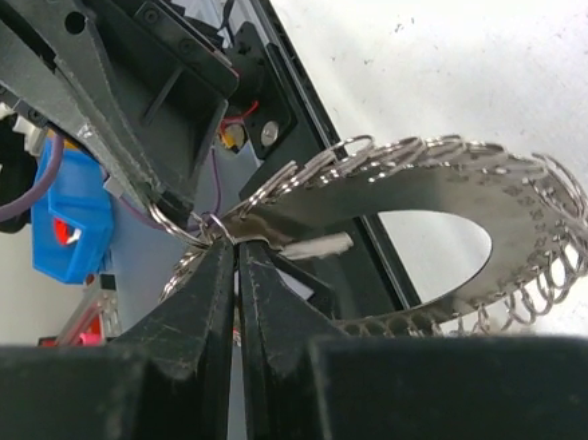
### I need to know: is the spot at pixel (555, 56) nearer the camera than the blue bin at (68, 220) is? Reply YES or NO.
YES

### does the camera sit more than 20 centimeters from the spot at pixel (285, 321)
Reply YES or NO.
NO

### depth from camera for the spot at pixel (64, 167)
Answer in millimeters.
950

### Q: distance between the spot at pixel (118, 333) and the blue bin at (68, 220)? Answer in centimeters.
21.0

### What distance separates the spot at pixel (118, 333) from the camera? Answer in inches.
34.5

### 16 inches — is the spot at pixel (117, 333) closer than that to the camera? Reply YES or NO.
NO

